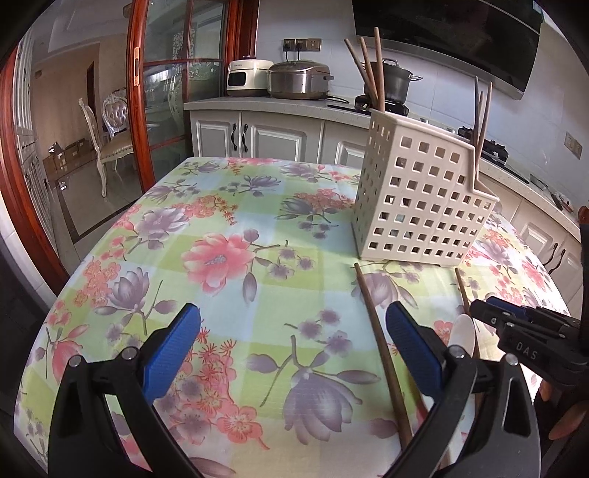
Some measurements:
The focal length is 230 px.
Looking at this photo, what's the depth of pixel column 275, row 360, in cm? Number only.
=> 14.9
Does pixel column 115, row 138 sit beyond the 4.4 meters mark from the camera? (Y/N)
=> N
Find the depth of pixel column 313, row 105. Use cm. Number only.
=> 70.7
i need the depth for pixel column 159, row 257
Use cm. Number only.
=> 21.7
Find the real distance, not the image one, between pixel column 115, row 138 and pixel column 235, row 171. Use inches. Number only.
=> 112.0
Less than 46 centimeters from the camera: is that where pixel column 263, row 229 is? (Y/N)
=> Y
